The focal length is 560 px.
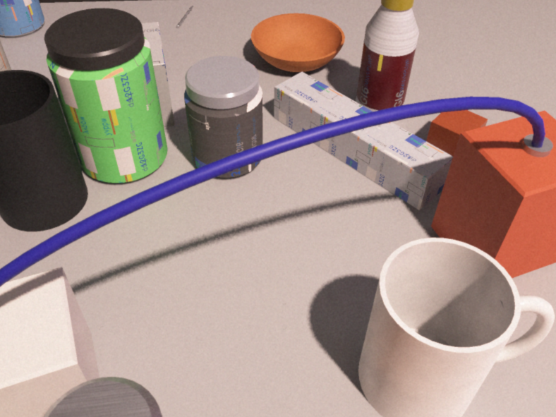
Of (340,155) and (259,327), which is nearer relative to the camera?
(259,327)

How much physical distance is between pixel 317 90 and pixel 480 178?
0.698 ft

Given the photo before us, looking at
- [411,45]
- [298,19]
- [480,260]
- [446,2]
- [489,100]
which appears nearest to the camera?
[489,100]

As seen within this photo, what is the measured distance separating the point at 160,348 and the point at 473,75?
18.77 inches

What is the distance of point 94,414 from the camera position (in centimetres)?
23.3

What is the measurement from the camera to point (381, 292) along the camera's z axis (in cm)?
31.4

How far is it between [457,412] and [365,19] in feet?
1.788

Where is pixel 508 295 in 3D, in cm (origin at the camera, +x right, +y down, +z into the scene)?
(13.3, 5.0, 32.1)

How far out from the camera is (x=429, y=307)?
1.278ft

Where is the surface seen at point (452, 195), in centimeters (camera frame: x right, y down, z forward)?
(13.8, -1.1, 44.1)

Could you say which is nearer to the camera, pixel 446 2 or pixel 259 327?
pixel 259 327

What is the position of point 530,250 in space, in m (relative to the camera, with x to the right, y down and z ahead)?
(0.193, 0.032, 0.424)

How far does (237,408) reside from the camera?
0.373 metres

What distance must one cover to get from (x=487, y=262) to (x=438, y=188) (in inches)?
7.12

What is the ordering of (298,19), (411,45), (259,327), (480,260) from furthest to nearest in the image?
(298,19) > (411,45) > (259,327) > (480,260)

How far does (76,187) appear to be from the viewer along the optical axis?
0.481 m

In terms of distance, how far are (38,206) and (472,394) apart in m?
0.357

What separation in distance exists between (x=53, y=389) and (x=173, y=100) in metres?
0.370

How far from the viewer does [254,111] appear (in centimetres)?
48.1

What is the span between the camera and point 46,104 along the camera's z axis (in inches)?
16.45

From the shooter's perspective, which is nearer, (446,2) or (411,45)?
(411,45)

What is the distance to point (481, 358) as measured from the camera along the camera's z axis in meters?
0.297

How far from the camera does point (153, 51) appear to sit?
1.776 feet
